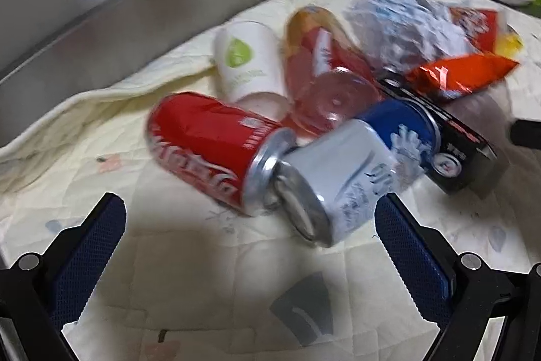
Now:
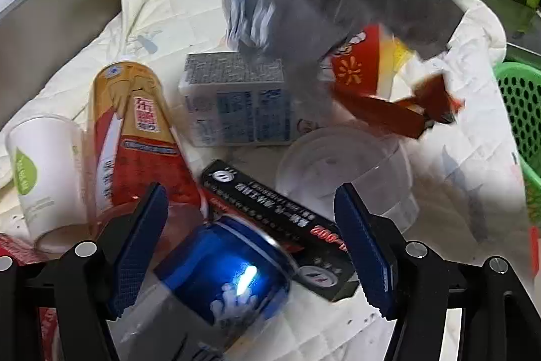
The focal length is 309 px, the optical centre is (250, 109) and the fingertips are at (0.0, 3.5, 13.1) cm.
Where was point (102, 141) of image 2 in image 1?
[314, 39]
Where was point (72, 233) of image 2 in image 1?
[275, 99]
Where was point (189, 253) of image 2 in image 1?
[374, 108]
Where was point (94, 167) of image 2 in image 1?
[301, 57]
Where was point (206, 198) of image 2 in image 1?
[380, 94]
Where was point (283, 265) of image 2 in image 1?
[435, 132]
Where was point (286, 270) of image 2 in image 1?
[434, 141]
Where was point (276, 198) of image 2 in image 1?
[426, 101]
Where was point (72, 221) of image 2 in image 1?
[276, 91]
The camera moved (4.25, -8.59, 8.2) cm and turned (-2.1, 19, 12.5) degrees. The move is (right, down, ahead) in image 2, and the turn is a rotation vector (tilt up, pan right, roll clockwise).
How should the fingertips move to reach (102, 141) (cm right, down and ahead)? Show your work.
Match in image 1: (314, 39)
Lens distortion: significant, but it mostly cancels in the depth
With the camera's turn undone = (314, 39) rotated by (2.1, -19, -12.5) degrees = (193, 26)
Shift in y = 26 - 141 = -115 px
Pixels from centre = 26 - 109 = -83 px
Depth = (focal length * move down - pixels from centre * move ahead) / shift = (309 * (-8.59) - (-83) * 8.2) / (-115) = (-2654.31 - (-680.6)) / (-115) = -1973.71 / (-115) = 17.2 cm
Right of the camera ≈ -9.1 cm
Down from the camera ≈ 1.9 cm
Offset = (right, down, depth) - fingertips = (-9.1, 1.9, 17.2) - (0.0, 3.5, 13.1) = (-9.1, -1.6, 4.1) cm
Between the fingers? no
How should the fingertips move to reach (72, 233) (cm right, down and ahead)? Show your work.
Match in image 1: (275, 99)
Lens distortion: too large to triangulate
Depth by eye ≈ 15.2 cm
Right of the camera ≈ -10.7 cm
Down from the camera ≈ 7.5 cm
Offset = (right, down, depth) - fingertips = (-10.7, 7.5, 15.2) - (0.0, 3.5, 13.1) = (-10.7, 4.0, 2.1) cm
Between the fingers? no
